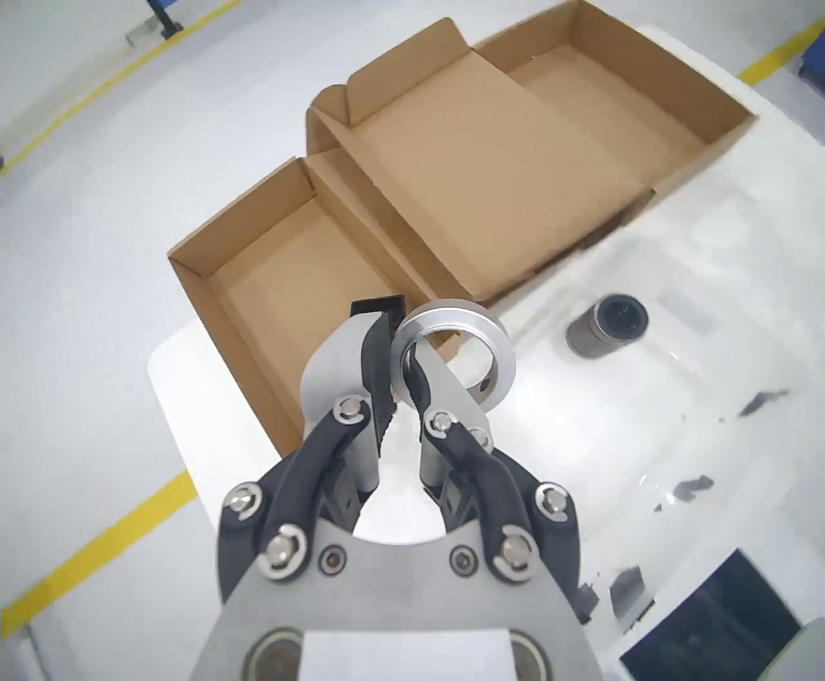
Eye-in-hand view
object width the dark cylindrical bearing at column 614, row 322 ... 0.048 m.
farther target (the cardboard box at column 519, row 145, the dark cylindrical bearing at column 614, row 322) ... The cardboard box.
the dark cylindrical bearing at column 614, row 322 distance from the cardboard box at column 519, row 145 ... 0.231 m.
